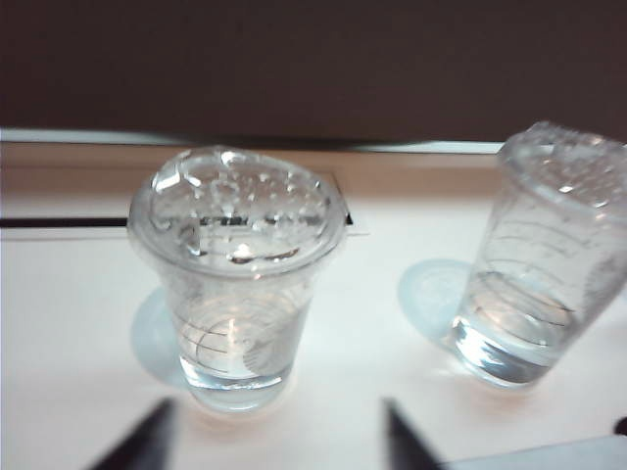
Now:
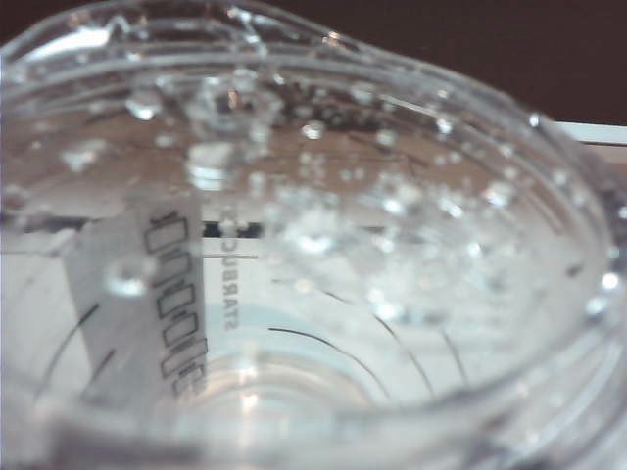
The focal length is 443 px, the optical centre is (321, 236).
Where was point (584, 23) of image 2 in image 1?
[444, 77]
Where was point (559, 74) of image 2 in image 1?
[433, 109]
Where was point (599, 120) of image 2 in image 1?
[464, 138]
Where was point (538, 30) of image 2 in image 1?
[415, 83]
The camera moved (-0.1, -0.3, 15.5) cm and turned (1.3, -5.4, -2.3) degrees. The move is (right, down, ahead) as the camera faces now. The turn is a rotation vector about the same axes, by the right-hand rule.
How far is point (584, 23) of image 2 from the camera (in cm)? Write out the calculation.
Match in image 1: (444, 77)
Lens distortion: small
With the camera's turn undone = (444, 77) rotated by (-1.3, 5.4, 2.3) degrees = (495, 89)
Disparity in x = 495 − 584 = -89 px
Pixels from centre = 495 − 321 = 174 px
Depth = (focal length × move right − pixels from centre × move ahead) ÷ disparity = (443 × (-0.1) − 174 × 15.5) ÷ (-89) = (-44.3 − 2697) ÷ (-89) = -2741.3 ÷ (-89) = 30.8 cm
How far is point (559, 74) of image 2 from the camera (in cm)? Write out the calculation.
Match in image 1: (433, 109)
Lens distortion: small
With the camera's turn undone = (433, 109) rotated by (-1.3, 5.4, 2.3) degrees = (483, 122)
Disparity in x = 483 − 559 = -76 px
Pixels from centre = 483 − 321 = 162 px
Depth = (focal length × move right − pixels from centre × move ahead) ÷ disparity = (443 × (-0.1) − 162 × 15.5) ÷ (-76) = (-44.3 − 2511) ÷ (-76) = -2555.3 ÷ (-76) = 33.6 cm
